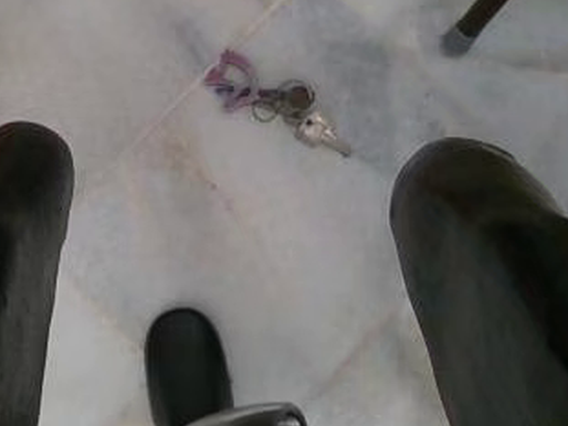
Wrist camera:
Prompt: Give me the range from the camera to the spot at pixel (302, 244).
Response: 692 mm.

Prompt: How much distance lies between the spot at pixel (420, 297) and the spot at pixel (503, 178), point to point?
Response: 21 mm.

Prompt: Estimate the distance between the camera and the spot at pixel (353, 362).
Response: 692 mm.

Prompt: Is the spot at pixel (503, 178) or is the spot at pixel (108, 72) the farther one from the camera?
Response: The spot at pixel (108, 72).

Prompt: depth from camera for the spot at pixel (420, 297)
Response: 103 mm.

